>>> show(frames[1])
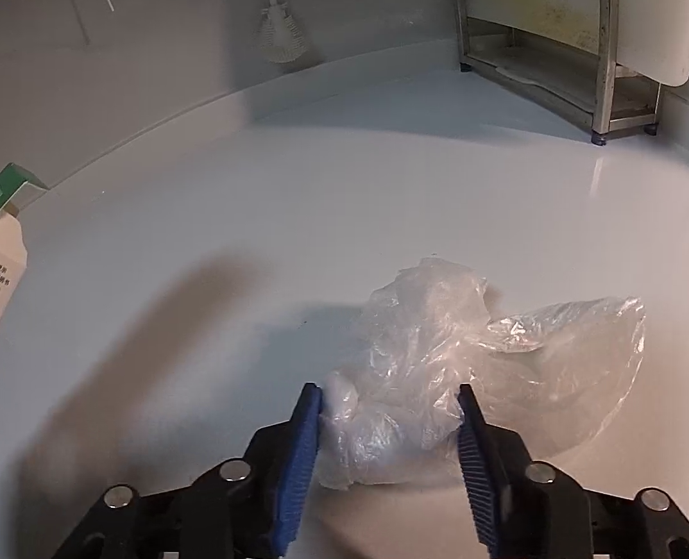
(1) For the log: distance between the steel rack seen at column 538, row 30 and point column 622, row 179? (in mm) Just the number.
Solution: 151
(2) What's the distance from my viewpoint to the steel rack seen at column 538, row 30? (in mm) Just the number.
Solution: 251
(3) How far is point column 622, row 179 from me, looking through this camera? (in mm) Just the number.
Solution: 207
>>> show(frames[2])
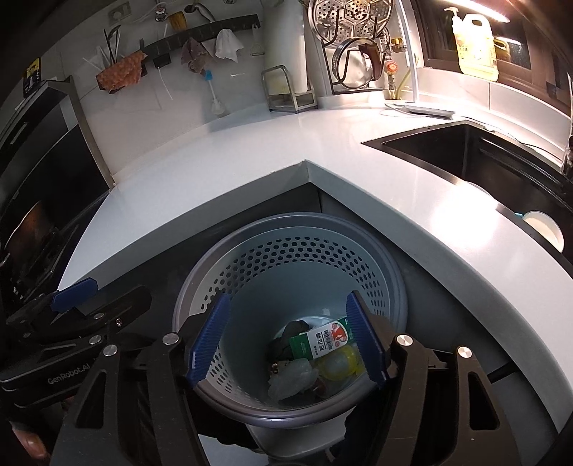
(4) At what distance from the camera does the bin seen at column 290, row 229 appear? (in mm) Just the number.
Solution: 319
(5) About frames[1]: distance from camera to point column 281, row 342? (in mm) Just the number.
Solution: 177
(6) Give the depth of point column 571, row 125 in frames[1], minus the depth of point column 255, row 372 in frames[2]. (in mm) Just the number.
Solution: -78
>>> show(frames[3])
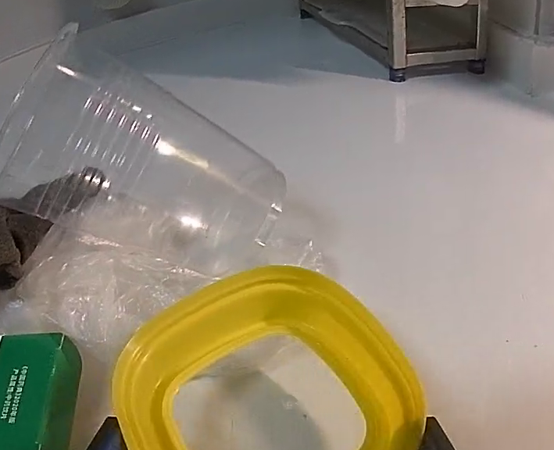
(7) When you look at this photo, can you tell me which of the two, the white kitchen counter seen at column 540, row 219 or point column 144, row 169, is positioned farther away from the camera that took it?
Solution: white kitchen counter seen at column 540, row 219
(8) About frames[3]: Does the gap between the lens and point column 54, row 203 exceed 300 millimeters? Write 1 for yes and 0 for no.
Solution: 0
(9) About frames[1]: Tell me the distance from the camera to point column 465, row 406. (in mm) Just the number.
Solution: 101
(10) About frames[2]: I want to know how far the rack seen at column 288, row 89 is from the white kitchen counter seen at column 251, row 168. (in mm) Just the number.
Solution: 436
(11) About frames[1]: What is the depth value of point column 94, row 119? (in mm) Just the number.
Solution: 337
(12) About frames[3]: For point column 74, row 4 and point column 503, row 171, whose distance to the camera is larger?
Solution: point column 74, row 4
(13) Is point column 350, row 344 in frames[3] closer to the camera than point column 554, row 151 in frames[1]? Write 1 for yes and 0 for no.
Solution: 1
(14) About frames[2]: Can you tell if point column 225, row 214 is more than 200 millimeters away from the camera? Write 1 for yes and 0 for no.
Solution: 1
